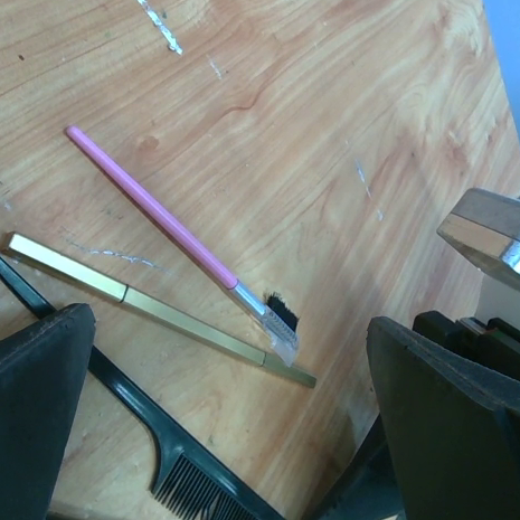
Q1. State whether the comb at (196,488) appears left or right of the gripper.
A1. Going by the photo, left.

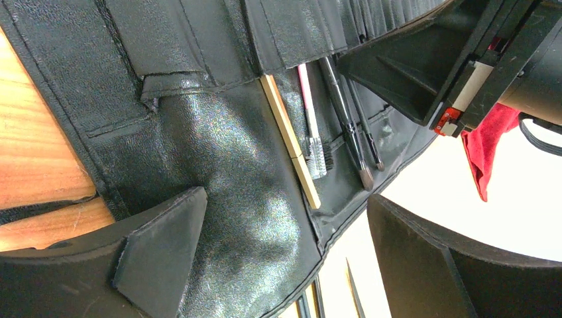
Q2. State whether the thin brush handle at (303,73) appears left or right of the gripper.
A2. Going by the photo, right.

